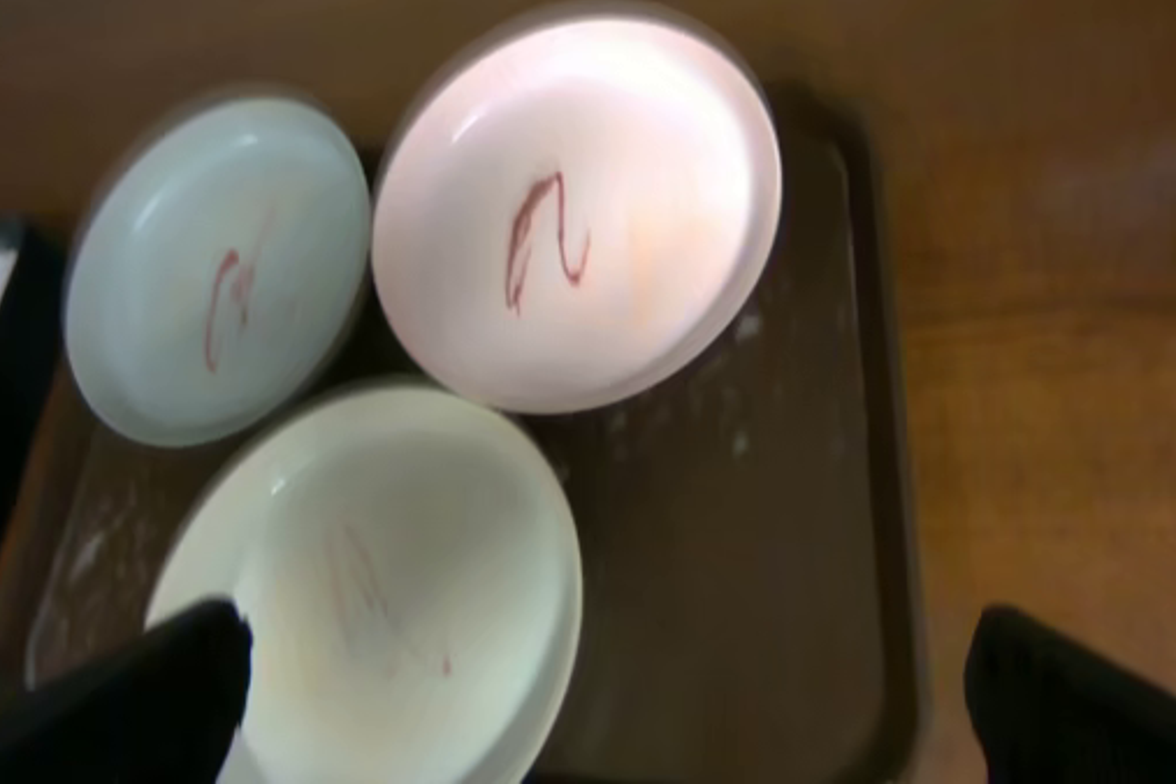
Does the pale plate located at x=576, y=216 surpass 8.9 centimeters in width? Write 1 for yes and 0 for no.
1
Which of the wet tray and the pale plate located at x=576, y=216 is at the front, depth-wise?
wet tray
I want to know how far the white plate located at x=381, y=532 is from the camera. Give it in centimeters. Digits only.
32.2
